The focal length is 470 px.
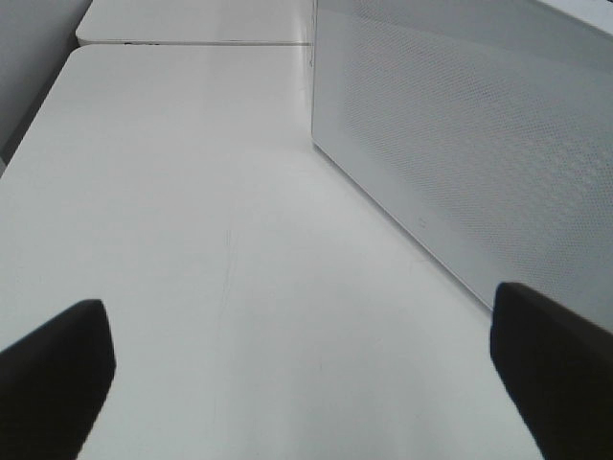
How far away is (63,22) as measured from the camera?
2.323ft

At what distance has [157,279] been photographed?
1.378ft

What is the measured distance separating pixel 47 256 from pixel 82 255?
0.032 meters

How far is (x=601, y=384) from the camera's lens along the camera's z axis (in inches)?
3.25

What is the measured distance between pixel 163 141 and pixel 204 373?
11.35 inches

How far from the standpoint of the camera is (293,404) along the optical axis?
34.7 cm

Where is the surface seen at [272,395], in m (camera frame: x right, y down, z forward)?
(-0.024, 0.138, 0.351)

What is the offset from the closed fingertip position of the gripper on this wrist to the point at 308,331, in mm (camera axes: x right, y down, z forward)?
(3, 68, 266)

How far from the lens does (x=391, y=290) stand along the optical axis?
0.413 metres

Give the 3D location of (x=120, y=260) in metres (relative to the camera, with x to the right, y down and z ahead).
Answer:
(-0.169, 0.047, 0.434)

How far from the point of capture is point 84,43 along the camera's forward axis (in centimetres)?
70.2

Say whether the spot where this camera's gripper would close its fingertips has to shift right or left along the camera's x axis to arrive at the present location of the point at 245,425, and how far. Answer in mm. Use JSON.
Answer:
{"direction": "left", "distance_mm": 42}

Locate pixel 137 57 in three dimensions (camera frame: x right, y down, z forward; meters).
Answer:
(-0.234, -0.212, 0.667)

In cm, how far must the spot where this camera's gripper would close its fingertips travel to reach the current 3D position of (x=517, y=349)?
5.0

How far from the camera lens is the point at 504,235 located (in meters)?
0.344

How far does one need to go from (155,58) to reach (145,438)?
509mm

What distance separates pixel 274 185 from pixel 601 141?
0.311 m

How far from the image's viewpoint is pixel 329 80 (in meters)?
0.458

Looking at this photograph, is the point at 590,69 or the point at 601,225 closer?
the point at 590,69

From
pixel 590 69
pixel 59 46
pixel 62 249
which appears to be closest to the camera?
pixel 590 69

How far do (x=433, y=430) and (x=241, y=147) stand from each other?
347mm

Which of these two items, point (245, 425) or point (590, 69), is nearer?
point (590, 69)

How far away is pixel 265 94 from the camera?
24.03 inches

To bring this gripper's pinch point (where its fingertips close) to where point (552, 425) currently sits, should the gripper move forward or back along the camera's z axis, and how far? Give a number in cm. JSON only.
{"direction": "back", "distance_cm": 2.2}

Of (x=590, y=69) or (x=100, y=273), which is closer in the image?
(x=590, y=69)

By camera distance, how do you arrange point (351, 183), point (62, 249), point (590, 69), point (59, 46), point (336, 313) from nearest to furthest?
1. point (590, 69)
2. point (336, 313)
3. point (62, 249)
4. point (351, 183)
5. point (59, 46)

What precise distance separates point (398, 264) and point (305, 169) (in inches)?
6.04
